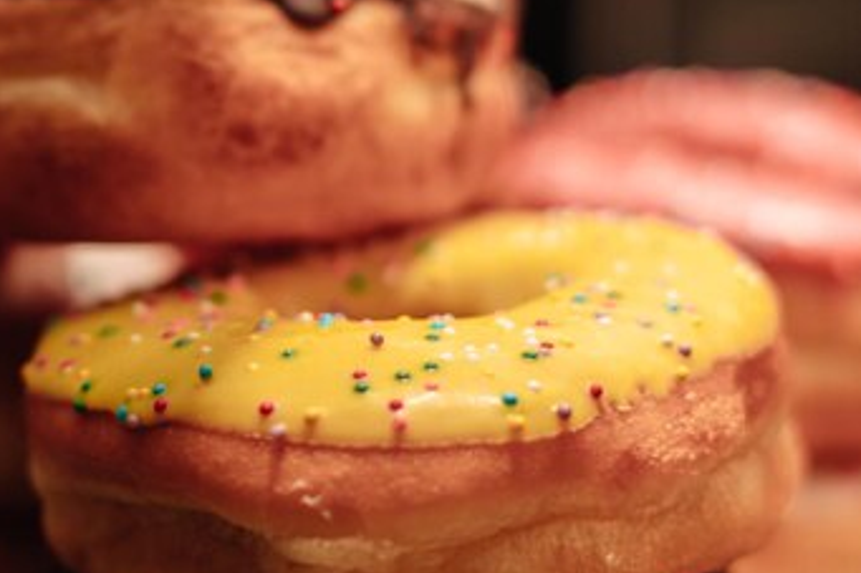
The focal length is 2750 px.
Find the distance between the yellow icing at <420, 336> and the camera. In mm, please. Roughly 325 mm.
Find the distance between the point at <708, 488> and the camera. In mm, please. Roughly 328 mm.
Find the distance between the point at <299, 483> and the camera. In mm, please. Roughly 311 mm.
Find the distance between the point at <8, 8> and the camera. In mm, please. Roughly 355 mm.
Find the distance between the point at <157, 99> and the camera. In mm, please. Roughly 352 mm.
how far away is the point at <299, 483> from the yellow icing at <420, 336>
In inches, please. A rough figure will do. I get 1 in.
